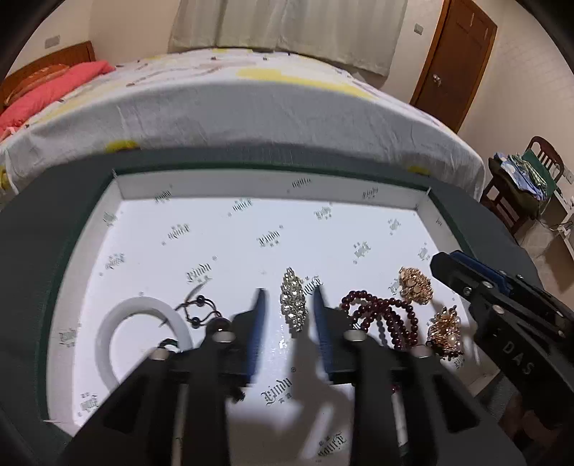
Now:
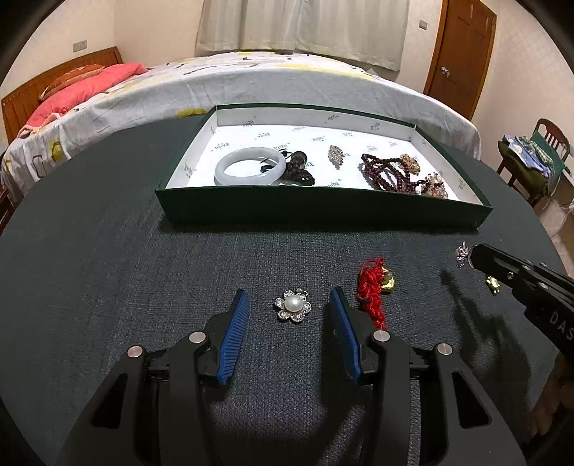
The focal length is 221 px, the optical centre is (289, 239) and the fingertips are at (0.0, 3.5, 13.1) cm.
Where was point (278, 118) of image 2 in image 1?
[210, 186]
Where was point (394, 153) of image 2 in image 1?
[396, 254]
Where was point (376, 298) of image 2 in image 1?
out of view
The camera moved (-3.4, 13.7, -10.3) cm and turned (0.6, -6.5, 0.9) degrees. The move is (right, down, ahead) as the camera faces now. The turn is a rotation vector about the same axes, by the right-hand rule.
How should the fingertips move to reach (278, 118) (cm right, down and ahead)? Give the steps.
Match in image 1: (210, 186)
Lens distortion: too large to triangulate
Depth ≈ 29.3 cm
Right of the camera ≈ -1.7 cm
Down from the camera ≈ -18.1 cm
Offset = (right, down, depth) - fingertips = (-1.7, -18.1, 29.3) - (0.0, 3.5, 13.1) = (-1.7, -21.6, 16.2) cm
Is that point where the fingertips would close? no
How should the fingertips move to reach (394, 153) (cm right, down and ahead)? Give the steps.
Match in image 1: (396, 254)
Lens distortion: too large to triangulate
Depth ≈ 27.6 cm
Right of the camera ≈ 15.2 cm
Down from the camera ≈ -12.5 cm
Offset = (right, down, depth) - fingertips = (15.2, -12.5, 27.6) - (0.0, 3.5, 13.1) = (15.2, -16.0, 14.5) cm
Is that point where the fingertips would close? no
